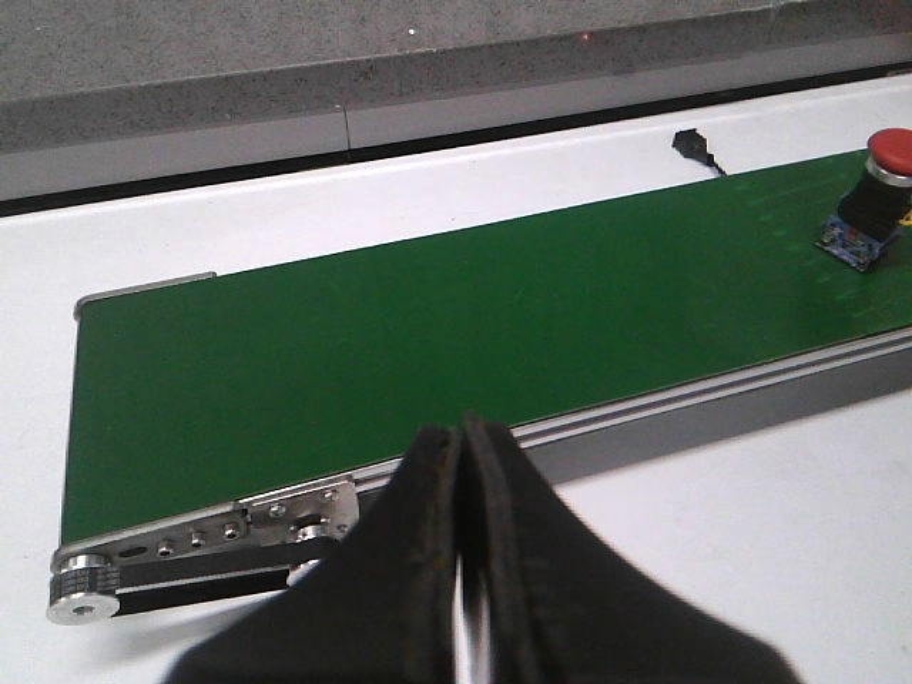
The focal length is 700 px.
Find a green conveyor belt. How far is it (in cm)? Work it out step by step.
Pixel: (245, 384)
Edges: (71, 424), (817, 231)
Span in the image = sqrt((817 - 71)**2 + (424 - 231)**2) = 771 px
Real span ~ 43.4 cm
Depth = focal length * real span / span in the image = 700 * 43.4 / 771 = 39.4 cm
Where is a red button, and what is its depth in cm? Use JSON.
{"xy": [891, 143], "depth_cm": 38.2}
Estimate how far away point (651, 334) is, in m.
0.38
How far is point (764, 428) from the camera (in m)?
0.42
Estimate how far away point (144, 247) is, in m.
0.53
